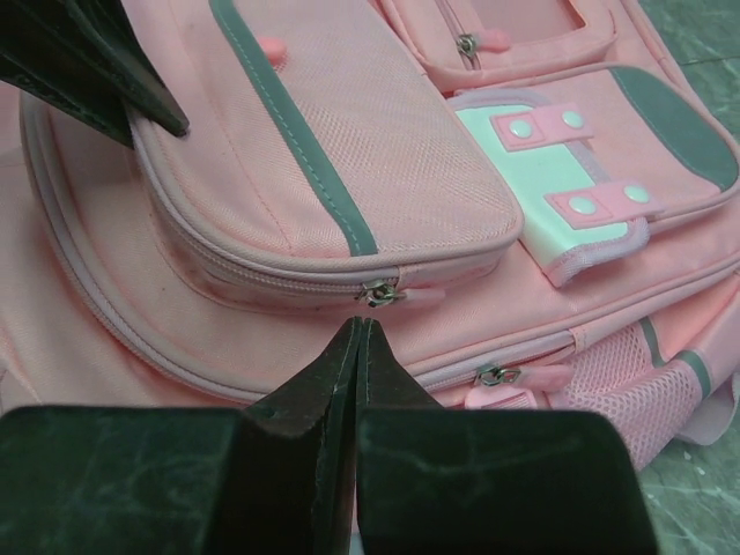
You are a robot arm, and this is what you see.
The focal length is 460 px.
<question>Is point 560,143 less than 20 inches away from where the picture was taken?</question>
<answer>Yep</answer>
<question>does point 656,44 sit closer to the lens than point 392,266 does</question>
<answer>Nope</answer>
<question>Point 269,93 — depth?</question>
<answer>Roughly 6.5 inches</answer>
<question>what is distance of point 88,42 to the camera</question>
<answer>Roughly 4.7 inches</answer>
